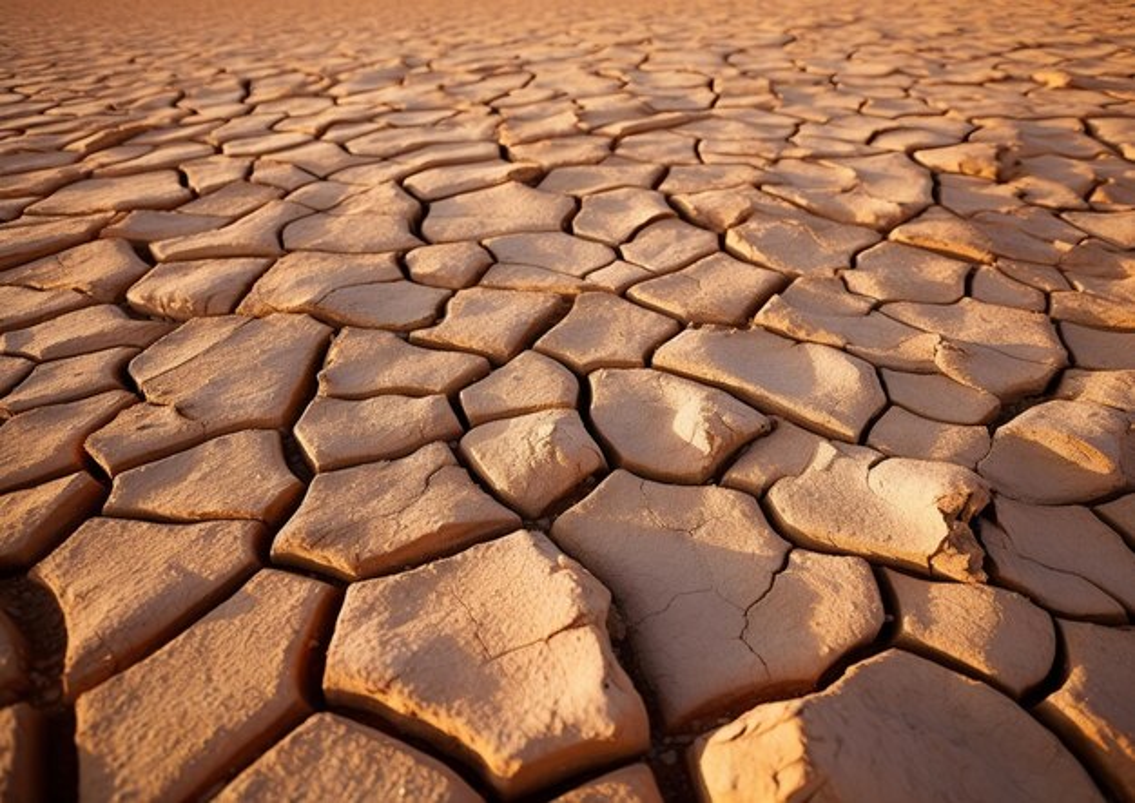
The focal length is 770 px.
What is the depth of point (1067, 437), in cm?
55.8
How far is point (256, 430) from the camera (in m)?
0.599
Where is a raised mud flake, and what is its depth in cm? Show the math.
Location: (715, 591)
Endpoints: (562, 515), (838, 657)
Apparent size = sqrt((838 - 562)^2 + (657 - 515)^2) = 310 px
Physical size: about 19.0 cm
Depth = focal length * physical size / apparent size = 770 * 19.0 / 310 = 47.2 cm
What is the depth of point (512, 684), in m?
0.412
